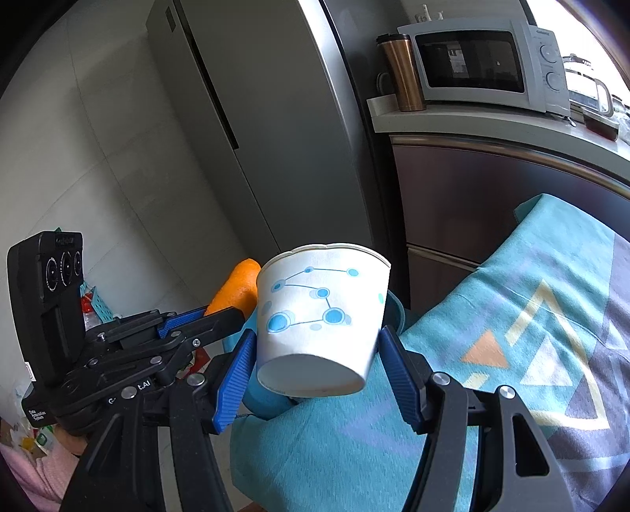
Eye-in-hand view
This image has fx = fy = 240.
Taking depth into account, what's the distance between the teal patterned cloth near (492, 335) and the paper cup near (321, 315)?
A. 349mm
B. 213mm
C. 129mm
C

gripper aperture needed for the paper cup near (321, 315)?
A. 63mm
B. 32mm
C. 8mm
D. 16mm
A

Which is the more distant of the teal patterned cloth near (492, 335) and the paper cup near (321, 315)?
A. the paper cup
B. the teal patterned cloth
B

